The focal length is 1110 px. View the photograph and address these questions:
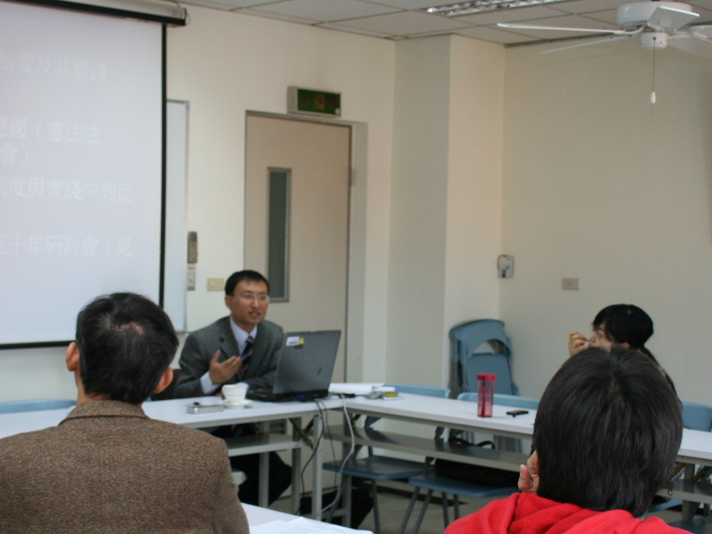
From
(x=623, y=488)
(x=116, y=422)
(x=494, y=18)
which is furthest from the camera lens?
(x=494, y=18)

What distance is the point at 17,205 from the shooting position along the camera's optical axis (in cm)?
547

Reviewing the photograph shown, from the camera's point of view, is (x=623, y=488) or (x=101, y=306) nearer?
(x=623, y=488)

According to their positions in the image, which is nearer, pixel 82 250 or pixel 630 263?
pixel 82 250

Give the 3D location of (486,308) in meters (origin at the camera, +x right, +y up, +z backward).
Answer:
(0.85, -0.28, -7.31)

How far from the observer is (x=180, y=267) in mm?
6112

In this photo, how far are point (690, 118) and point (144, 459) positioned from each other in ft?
16.9

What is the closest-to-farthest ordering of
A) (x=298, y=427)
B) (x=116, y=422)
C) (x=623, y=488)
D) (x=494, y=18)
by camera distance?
(x=623, y=488) < (x=116, y=422) < (x=298, y=427) < (x=494, y=18)

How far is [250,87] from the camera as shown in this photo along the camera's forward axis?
21.1 feet

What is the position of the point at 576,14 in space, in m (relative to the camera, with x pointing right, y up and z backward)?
(1.19, 1.36, -6.19)

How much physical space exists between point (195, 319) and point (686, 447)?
3.03 m

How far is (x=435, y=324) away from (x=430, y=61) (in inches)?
64.4

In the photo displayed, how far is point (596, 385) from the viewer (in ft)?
4.94

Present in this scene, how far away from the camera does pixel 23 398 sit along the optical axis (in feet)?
18.3

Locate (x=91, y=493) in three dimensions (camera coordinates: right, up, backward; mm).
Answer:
(-493, -421, -2028)

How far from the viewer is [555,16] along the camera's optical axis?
6.28m

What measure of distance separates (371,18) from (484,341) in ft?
6.99

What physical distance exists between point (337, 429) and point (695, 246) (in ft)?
8.29

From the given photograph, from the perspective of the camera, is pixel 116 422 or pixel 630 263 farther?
pixel 630 263

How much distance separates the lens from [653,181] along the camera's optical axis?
6660 mm

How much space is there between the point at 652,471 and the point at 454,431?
14.3 ft

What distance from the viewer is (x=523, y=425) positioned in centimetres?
451

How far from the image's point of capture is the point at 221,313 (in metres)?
6.34
